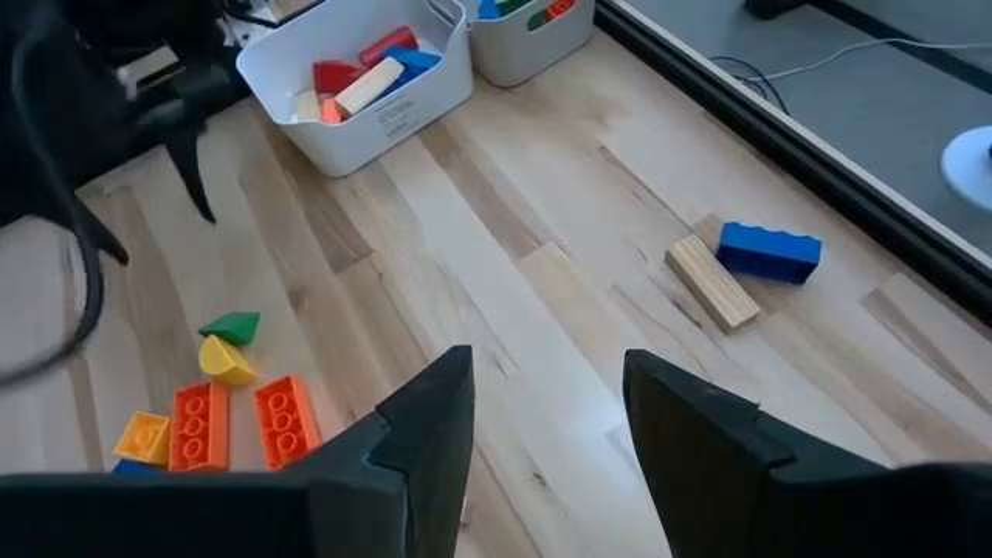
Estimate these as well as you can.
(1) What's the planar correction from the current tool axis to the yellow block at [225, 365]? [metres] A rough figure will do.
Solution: 0.22 metres to the left, then 0.13 metres down
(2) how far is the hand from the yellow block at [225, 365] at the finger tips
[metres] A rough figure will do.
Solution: 0.35 metres
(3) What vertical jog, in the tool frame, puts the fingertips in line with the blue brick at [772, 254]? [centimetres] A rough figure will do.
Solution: 5 centimetres down
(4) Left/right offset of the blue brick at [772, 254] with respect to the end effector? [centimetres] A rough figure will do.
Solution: 17 centimetres to the right
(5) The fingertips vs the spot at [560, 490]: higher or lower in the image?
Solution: higher
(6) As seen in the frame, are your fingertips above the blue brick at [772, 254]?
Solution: no
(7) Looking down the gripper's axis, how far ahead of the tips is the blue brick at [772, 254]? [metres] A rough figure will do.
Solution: 0.23 metres
